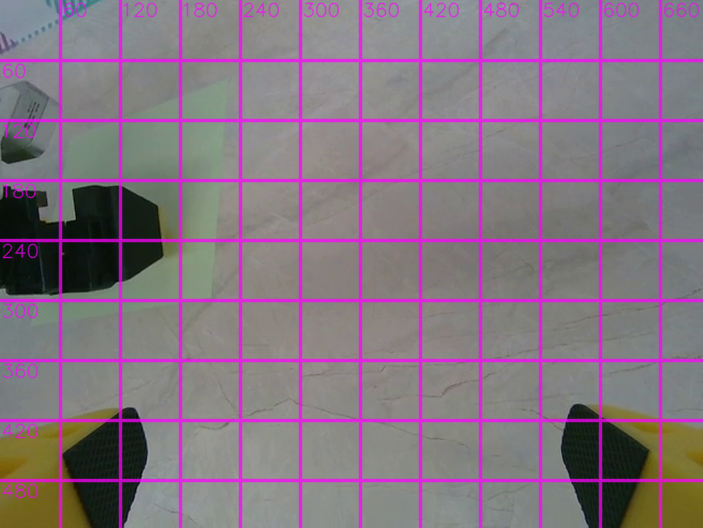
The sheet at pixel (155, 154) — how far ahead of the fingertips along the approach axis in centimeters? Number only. 30.4
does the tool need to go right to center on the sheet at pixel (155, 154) No
